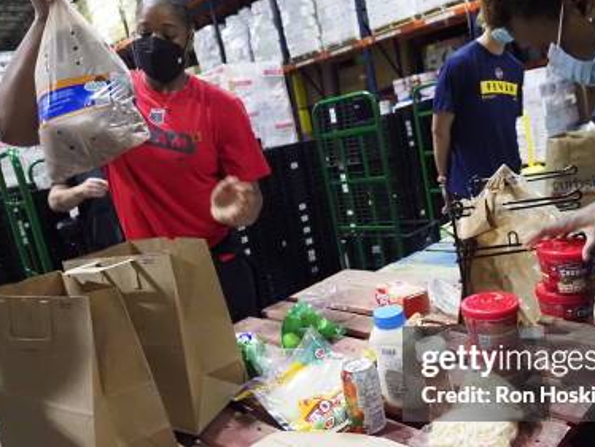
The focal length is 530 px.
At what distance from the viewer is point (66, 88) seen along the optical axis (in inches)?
46.3

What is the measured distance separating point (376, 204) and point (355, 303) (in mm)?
3052

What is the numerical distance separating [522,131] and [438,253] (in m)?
2.44

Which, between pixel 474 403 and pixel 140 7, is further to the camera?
pixel 140 7

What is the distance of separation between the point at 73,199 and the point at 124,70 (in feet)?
2.69

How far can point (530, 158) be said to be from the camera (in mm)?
4112

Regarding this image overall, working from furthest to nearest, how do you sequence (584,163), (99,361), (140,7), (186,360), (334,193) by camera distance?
1. (334,193)
2. (584,163)
3. (140,7)
4. (186,360)
5. (99,361)

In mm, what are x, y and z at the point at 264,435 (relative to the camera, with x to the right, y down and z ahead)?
(-66, 430, 1048)

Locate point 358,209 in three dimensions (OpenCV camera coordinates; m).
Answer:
(0.56, -0.12, 4.78)

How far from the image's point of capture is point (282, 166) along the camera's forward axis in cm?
483

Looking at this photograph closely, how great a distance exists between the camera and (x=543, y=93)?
12.6ft

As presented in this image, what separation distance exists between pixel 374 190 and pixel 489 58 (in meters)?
1.84

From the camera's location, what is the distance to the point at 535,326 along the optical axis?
40.6 inches

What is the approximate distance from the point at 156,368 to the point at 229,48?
20.4ft

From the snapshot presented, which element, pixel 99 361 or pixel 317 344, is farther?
pixel 317 344

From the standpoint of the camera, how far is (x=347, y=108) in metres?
4.62

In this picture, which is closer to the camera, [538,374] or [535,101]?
[538,374]

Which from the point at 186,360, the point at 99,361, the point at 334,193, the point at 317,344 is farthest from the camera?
the point at 334,193

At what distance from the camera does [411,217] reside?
4969mm

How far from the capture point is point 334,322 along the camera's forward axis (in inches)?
60.2

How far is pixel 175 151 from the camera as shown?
1780 millimetres

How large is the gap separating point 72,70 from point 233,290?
976 mm

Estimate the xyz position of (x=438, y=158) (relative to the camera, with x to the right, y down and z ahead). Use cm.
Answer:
(83, -38, 311)
